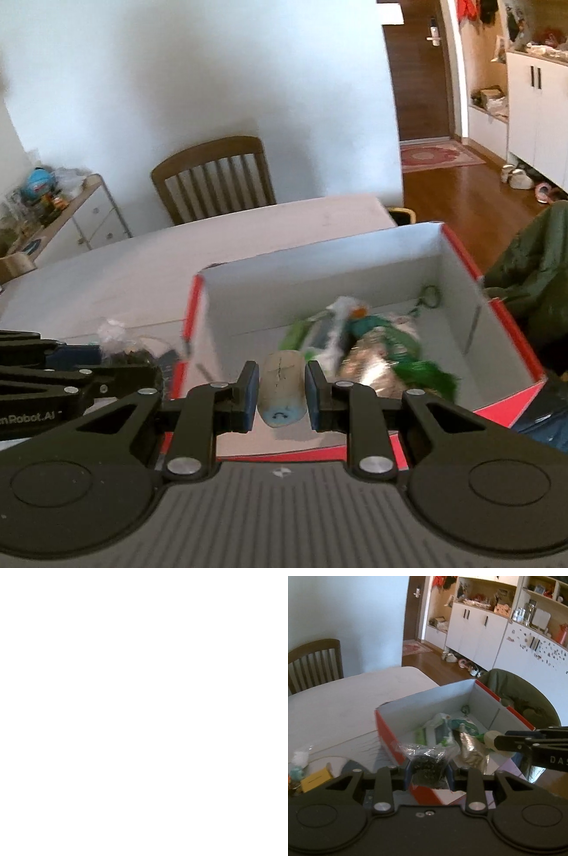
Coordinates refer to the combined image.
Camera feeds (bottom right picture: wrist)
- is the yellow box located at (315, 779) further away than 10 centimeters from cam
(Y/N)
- Y
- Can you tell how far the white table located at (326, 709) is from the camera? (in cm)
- Close to 36.7 centimeters.
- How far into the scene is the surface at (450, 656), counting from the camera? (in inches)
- Roughly 85.0 inches.
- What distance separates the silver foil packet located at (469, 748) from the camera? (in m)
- Depth: 0.308 meters.
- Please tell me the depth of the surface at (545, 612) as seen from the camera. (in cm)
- The surface at (545, 612) sits about 98.2 centimeters away.
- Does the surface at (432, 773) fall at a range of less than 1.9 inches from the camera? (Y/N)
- N
